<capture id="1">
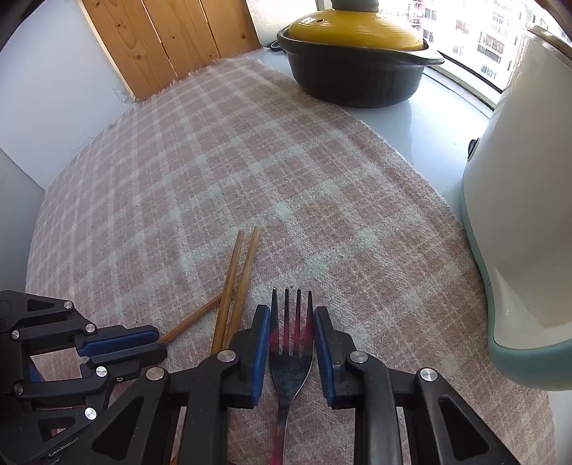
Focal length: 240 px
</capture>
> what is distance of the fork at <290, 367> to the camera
About 11.4 centimeters.
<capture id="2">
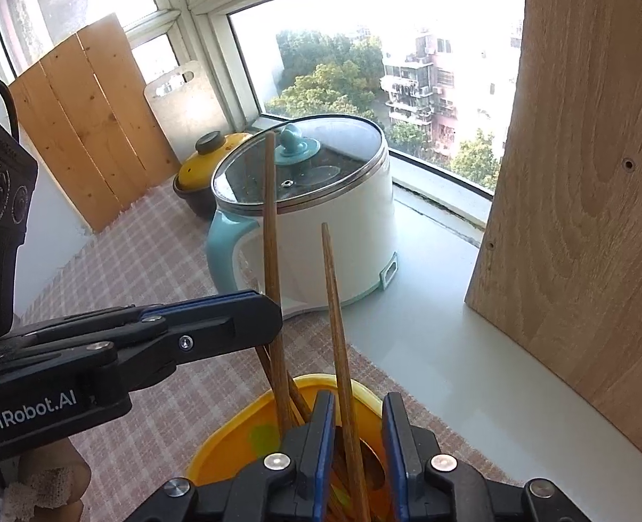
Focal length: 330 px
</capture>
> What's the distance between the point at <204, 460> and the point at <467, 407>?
About 22.2 centimeters.
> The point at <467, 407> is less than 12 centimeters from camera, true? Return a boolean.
False
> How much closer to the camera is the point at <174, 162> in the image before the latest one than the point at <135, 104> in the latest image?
36.1 centimeters.
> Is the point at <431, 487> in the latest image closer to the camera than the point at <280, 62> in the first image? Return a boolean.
True
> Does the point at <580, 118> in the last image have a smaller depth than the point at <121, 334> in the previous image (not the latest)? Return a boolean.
False
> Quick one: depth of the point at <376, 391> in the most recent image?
About 27.5 centimeters.
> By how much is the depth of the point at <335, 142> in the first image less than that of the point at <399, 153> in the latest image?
29.4 centimeters.
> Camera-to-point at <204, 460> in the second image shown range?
About 13.8 centimeters.
